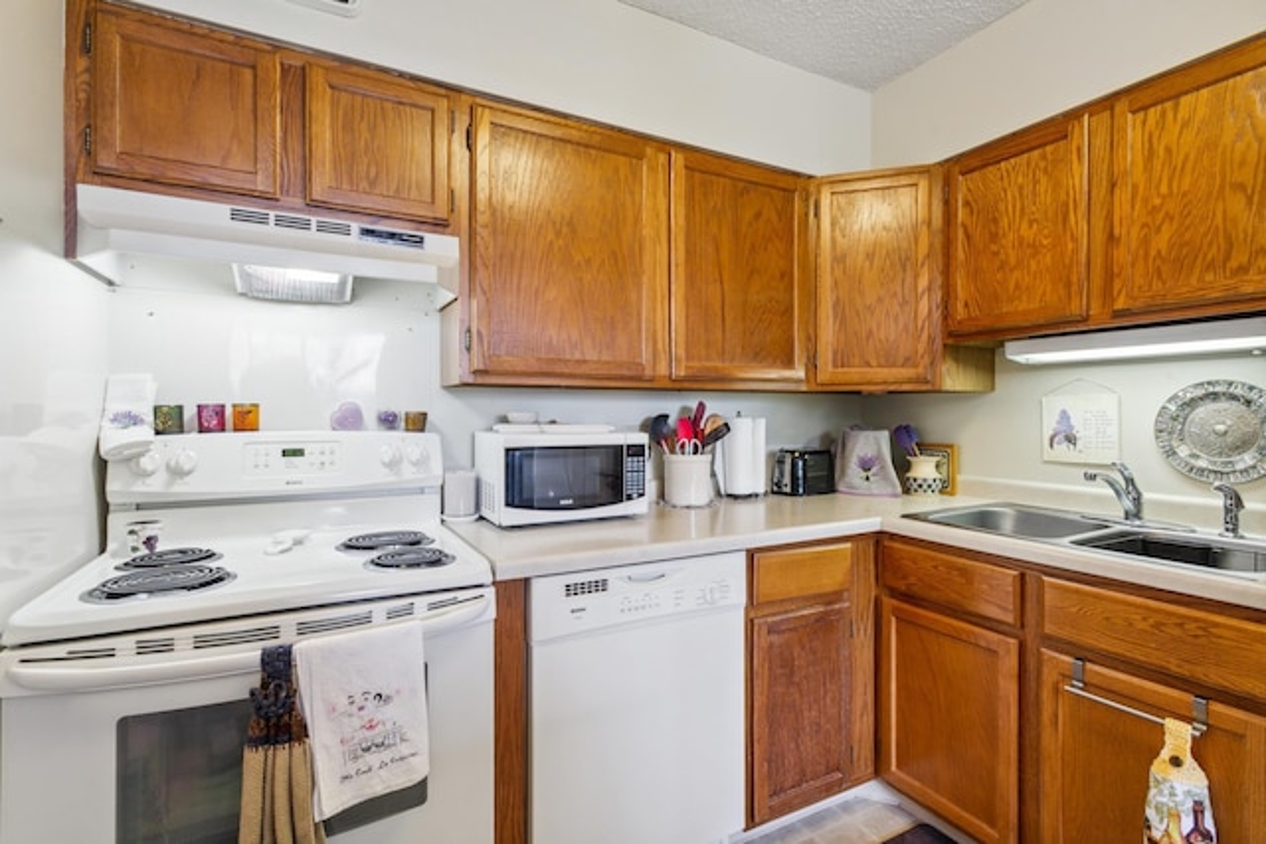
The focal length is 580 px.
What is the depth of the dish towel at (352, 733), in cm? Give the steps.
Edges: (355, 631), (355, 806)
Actual span ≈ 31.9 cm
Span in the image = 806 − 631 = 175 px
Distance = focal length × actual span ÷ span in the image = 580 × 31.9 ÷ 175 = 105.7 cm
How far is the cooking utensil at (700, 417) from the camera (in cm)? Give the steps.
Edges: (700, 400), (697, 438)
Actual span ≈ 14.2 cm
Span in the image = √((700 − 697)² + (438 − 400)²) = 38 px
Distance = focal length × actual span ÷ span in the image = 580 × 14.2 ÷ 38 = 216.7 cm
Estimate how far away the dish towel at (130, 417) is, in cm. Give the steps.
Edges: (129, 373), (126, 460)
Actual span ≈ 20.7 cm
Span in the image = √((129 − 126)² + (460 − 373)²) = 87 px
Distance = focal length × actual span ÷ span in the image = 580 × 20.7 ÷ 87 = 138.0 cm
